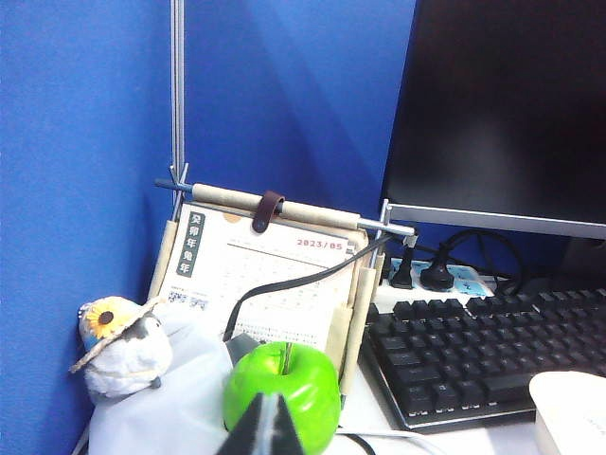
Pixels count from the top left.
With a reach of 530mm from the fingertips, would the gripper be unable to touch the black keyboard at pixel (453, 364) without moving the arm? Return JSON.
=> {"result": false}
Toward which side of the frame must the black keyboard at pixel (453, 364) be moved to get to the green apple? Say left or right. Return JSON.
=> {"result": "left"}
